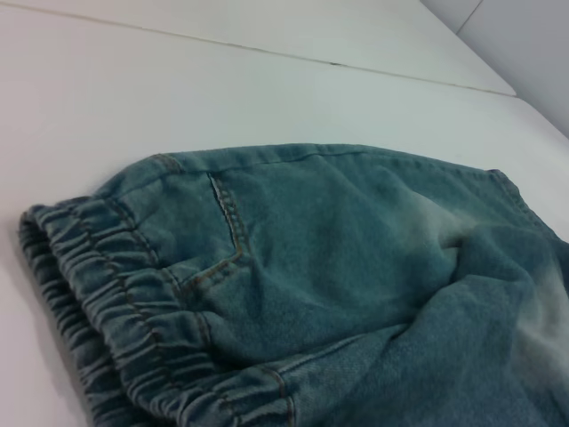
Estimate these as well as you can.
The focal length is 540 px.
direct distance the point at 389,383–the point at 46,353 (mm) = 155
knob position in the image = Can't see any knob.
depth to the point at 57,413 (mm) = 199
